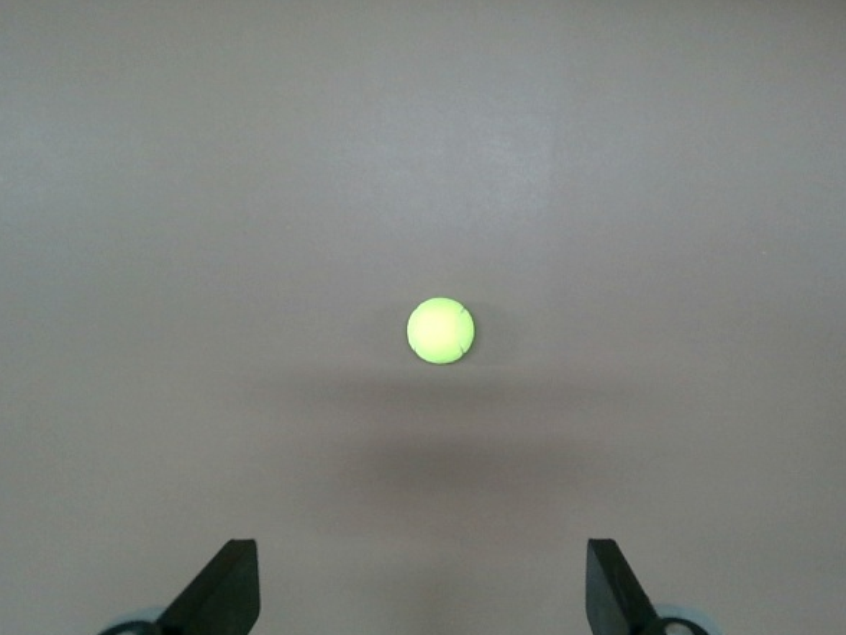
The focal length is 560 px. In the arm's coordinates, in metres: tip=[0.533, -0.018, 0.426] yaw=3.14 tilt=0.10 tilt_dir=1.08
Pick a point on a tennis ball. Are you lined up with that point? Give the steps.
Tennis ball: pixel (440, 327)
Going straight down, the gripper lands at: (467, 329)
Offset right in the picture ≈ -0.026 m
Offset up in the picture ≈ 0.004 m
Picture right, in the arm's axes = (cos(yaw), sin(yaw)) = (cos(3.14), sin(3.14)) = (-1.000, 0.002)
Picture up, in the arm's axes = (-sin(yaw), cos(yaw)) = (-0.002, -1.000)
Move = offset right · picture right + offset up · picture up = -0.026 · (-1.000, 0.002) + 0.004 · (-0.002, -1.000) = (0.026, -0.004) m
Goal = tip + move = (0.533, -0.018) + (0.026, -0.004) = (0.559, -0.022) m
Length of the move = √(0.026² + (-0.004)²) = 0.026 m
Lined up (within 0.02 m)? 0.026 ≥ 0.02, so no
